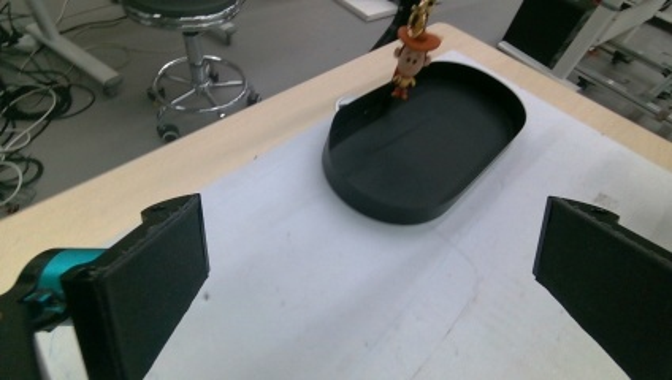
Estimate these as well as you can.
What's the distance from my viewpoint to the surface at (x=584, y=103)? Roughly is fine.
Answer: about 56 centimeters
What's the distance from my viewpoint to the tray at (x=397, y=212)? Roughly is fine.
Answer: about 31 centimeters
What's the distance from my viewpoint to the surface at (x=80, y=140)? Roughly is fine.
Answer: about 114 centimeters
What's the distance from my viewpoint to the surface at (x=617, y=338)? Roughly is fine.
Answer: about 7 centimeters
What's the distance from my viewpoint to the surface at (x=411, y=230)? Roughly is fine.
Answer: about 33 centimeters
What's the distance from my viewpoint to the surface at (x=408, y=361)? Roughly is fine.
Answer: about 25 centimeters
